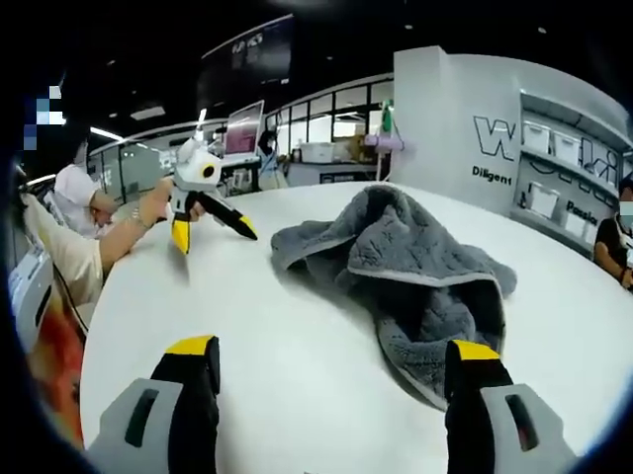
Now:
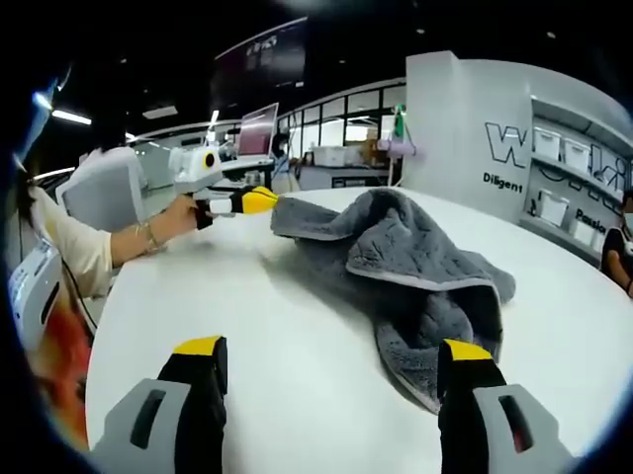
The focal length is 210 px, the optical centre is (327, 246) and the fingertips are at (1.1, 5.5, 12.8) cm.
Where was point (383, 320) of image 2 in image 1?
[384, 315]
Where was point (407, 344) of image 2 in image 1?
[410, 338]
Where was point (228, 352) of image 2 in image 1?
[220, 351]
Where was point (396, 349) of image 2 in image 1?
[399, 342]
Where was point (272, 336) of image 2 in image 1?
[267, 333]
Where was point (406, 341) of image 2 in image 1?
[408, 335]
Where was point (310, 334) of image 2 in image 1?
[306, 330]
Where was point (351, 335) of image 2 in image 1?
[352, 331]
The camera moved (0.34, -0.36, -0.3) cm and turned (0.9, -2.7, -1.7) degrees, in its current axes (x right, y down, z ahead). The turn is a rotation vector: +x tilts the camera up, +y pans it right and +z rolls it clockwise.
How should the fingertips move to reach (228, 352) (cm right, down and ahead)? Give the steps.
Match in image 1: (220, 351)
Lens distortion: too large to triangulate
Depth ≈ 15.5 cm
Right of the camera ≈ -8.8 cm
Down from the camera ≈ 9.4 cm
From the fingertips = (right, down, depth) − fingertips = (-8.8, 9.4, 15.5) − (1.1, 5.5, 12.8) = (-9.9, 3.9, 2.7) cm
Would the fingertips close on that exact spot? no
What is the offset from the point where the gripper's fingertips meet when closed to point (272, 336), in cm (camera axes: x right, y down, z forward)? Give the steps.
Match in image 1: (267, 333)
Lens distortion: small
With the camera's turn undone = (267, 333) rotated by (-0.9, 2.7, 1.7) degrees = (275, 334)
Parallax in x = 275 − 272 = 3 px, too small to triangulate
Depth ≈ 17.9 cm
Right of the camera ≈ -5.1 cm
Down from the camera ≈ 8.4 cm
From the fingertips = (right, down, depth) − fingertips = (-5.1, 8.4, 17.9) − (1.1, 5.5, 12.8) = (-6.2, 2.9, 5.1) cm
Would the fingertips close on that exact spot? no
